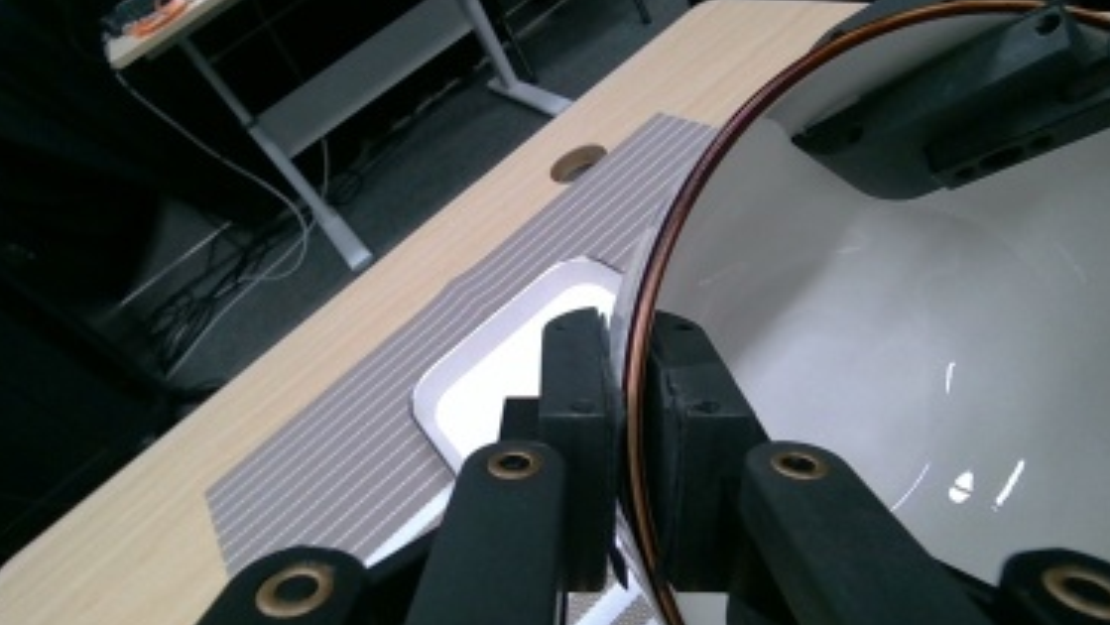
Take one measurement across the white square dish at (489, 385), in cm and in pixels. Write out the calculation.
Physical size ~ 15.0 cm
Edge pixels: (430, 435), (600, 265)
Size in pixels = sqrt((600 - 430)**2 + (435 - 265)**2) = 240 px
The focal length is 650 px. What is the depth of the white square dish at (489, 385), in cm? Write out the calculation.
Depth = focal length * physical size / size in pixels = 650 * 15.0 / 240 = 40.6 cm
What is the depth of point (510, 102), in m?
2.175
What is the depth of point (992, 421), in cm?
13.5
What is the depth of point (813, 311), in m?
0.139
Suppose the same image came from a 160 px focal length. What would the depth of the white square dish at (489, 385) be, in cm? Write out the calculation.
Depth = focal length * physical size / size in pixels = 160 * 15.0 / 240 = 10.0 cm
